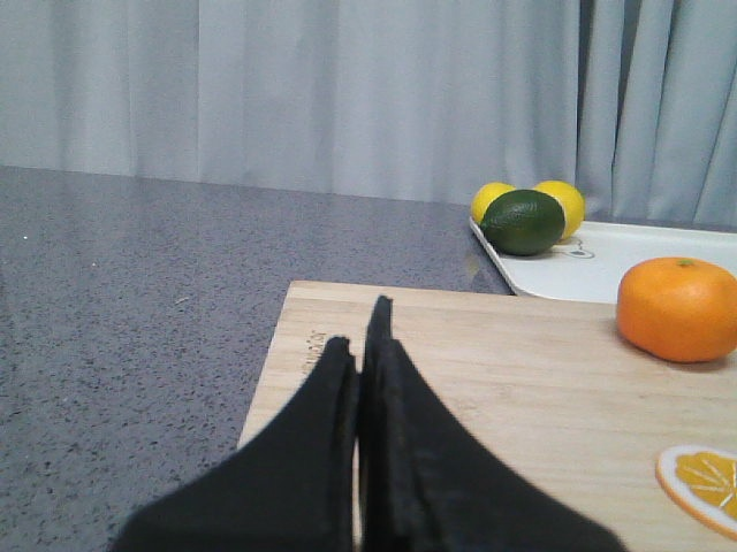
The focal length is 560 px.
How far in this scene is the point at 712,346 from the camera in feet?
1.091

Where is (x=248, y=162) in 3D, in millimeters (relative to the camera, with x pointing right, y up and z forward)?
(-166, 120, 774)

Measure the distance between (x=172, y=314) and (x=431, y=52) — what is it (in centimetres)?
50.3

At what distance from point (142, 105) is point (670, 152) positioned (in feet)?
2.337

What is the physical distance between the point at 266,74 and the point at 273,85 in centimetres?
1.6

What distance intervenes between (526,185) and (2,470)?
0.702 meters

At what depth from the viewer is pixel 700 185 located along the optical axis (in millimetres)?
796

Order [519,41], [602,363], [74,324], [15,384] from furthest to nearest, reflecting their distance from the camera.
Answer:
[519,41], [74,324], [602,363], [15,384]

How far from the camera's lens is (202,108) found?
2.458 ft

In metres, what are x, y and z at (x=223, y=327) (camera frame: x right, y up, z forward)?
(-0.097, -0.051, 0.377)

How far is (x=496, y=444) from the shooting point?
254 mm

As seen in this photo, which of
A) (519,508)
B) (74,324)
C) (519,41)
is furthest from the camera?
(519,41)

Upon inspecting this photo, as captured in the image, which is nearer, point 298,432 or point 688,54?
point 298,432

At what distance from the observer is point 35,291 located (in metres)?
0.406

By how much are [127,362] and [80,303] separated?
97mm

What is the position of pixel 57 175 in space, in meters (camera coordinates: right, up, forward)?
(-0.415, 0.100, 0.756)

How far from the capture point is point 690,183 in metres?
0.793

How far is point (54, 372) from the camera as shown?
0.309 m

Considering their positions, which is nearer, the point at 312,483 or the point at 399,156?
the point at 312,483

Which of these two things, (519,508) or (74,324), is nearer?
(519,508)

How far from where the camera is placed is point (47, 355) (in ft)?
1.064

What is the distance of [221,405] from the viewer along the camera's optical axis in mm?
292

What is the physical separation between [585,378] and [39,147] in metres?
0.752
